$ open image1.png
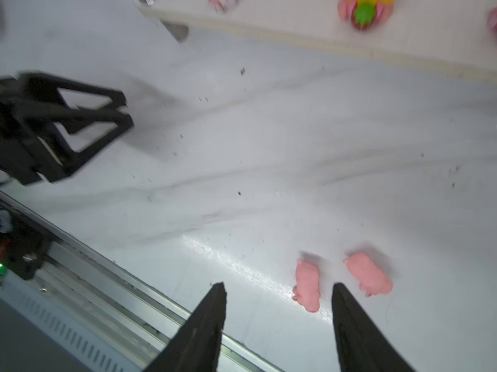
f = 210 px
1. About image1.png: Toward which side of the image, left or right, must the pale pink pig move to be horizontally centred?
Left
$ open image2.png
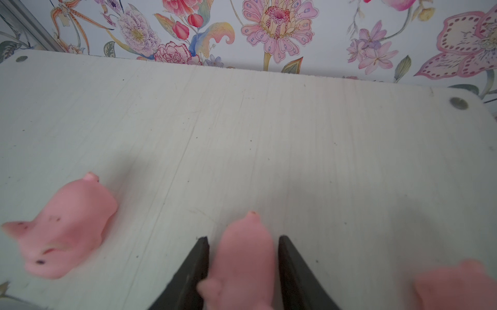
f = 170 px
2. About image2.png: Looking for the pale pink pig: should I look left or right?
Left
